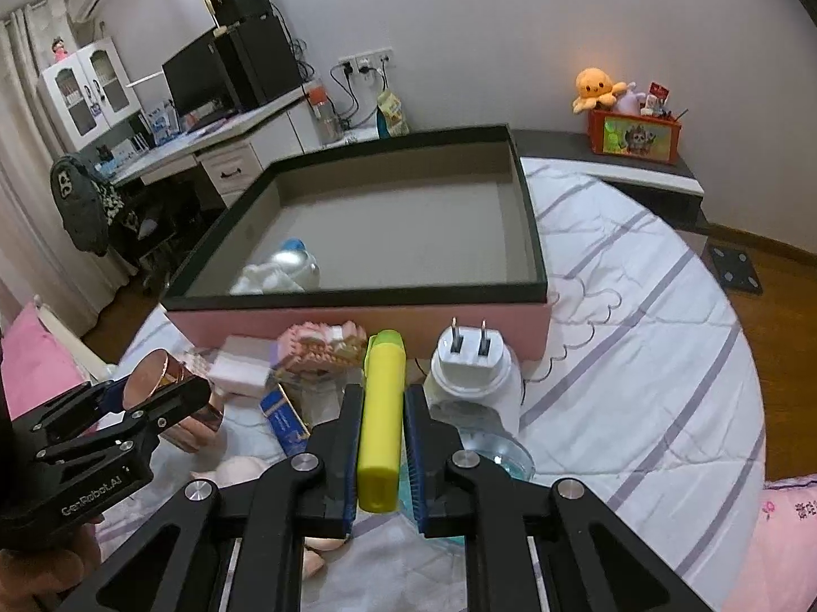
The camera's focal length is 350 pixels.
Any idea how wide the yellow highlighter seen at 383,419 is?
1.2 cm.
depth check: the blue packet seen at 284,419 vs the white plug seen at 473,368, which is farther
The blue packet.
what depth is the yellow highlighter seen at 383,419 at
9.4 cm.
